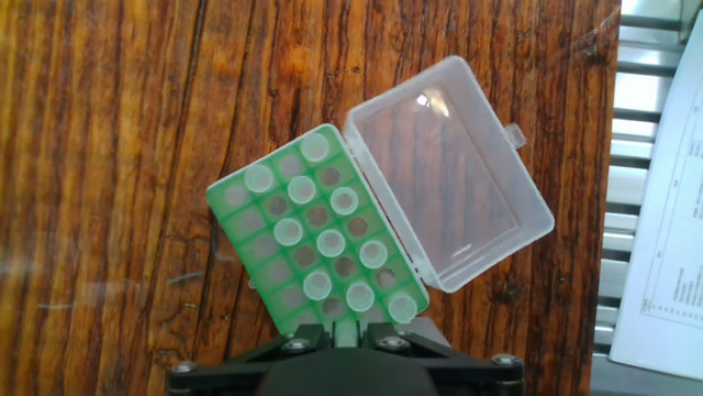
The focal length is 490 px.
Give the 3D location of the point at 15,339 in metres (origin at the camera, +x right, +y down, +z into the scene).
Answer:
(-0.288, 0.124, 0.422)

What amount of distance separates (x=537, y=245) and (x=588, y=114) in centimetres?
11.8

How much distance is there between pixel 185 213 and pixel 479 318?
265mm

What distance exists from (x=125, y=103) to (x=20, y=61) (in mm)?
97

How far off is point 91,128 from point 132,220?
0.086 meters

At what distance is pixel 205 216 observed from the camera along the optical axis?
42.3 centimetres

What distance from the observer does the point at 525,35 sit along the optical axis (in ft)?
1.379

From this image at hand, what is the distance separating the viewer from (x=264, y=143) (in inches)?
16.63

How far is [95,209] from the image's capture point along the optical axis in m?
0.424

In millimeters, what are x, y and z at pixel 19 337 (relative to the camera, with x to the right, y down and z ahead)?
(-285, 122, 422)

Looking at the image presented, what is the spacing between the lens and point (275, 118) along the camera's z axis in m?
0.422

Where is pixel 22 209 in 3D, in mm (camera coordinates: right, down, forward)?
(-282, 14, 423)

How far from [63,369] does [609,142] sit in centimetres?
50.0

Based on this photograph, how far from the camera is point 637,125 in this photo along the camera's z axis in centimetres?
42.1

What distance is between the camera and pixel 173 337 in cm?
42.2

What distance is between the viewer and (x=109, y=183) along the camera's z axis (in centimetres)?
42.3

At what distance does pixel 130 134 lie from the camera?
42.3 cm

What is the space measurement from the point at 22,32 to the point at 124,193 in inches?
6.35
